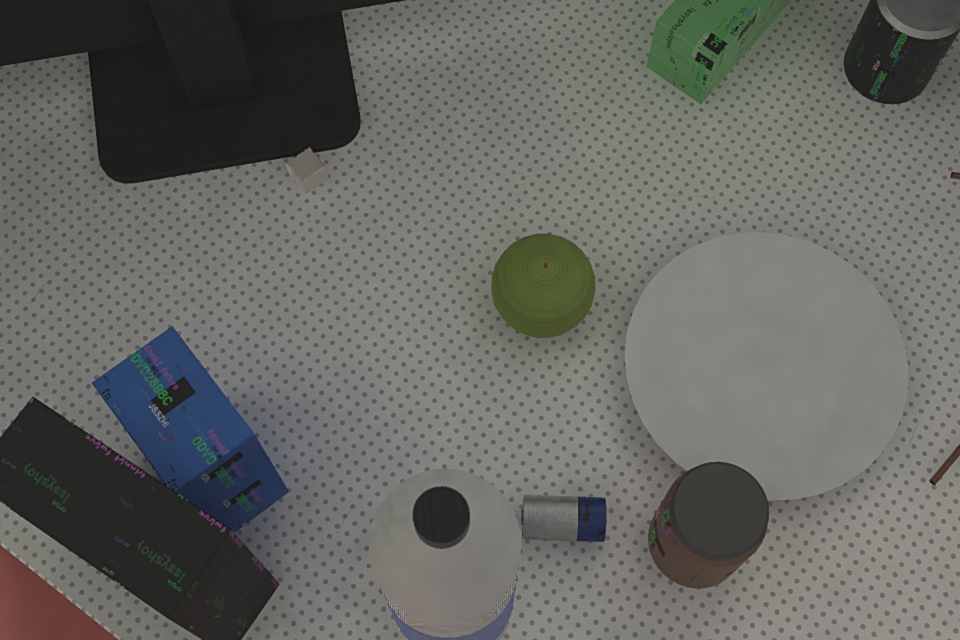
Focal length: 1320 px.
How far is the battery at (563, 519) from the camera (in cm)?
96.0
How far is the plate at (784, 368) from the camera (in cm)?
99.8
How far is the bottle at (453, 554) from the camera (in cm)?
75.2
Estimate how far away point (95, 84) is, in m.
1.122
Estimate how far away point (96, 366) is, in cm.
104.4
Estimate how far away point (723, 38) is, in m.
1.064
